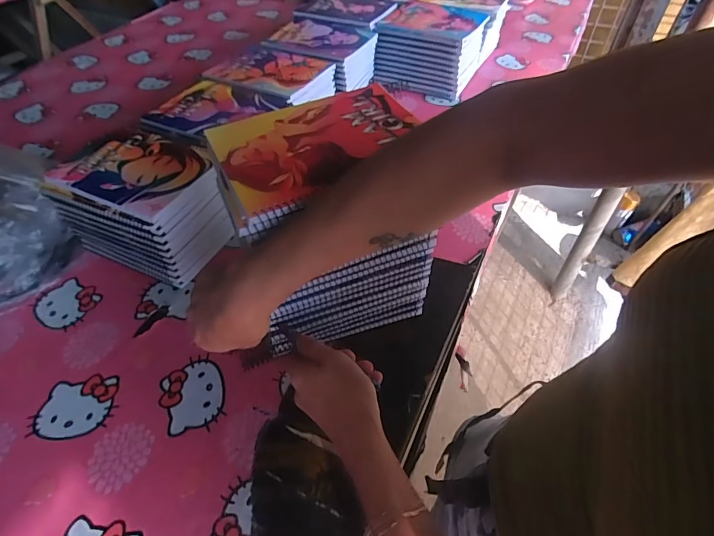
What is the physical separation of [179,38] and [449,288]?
1.139 m

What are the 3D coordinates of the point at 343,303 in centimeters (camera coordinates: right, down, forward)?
(-1.6, 4.1, 48.0)

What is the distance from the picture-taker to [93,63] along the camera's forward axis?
1.107 meters

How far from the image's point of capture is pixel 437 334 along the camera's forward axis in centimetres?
54.0

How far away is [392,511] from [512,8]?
150.5 centimetres

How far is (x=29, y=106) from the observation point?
37.78 inches

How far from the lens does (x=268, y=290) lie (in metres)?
0.319

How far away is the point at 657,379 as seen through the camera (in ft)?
0.638

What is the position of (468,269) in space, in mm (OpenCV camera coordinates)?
(161, 2, 603)

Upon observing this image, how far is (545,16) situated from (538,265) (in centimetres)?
94.9

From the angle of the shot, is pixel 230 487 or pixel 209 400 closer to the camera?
pixel 230 487

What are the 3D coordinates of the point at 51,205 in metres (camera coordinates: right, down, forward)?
(-0.432, -0.088, 0.593)

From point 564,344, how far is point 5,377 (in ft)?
5.145

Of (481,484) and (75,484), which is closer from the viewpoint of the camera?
(481,484)

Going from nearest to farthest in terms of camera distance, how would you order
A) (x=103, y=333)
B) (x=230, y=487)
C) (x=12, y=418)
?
(x=230, y=487) < (x=12, y=418) < (x=103, y=333)

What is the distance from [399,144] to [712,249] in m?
0.189

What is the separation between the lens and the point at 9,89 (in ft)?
3.331

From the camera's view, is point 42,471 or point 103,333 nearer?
point 42,471

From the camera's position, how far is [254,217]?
0.328m

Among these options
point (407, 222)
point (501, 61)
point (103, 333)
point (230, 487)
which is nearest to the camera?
point (407, 222)

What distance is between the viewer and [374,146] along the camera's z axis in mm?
388

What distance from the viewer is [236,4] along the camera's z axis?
4.550 ft

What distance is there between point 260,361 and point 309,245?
240 mm
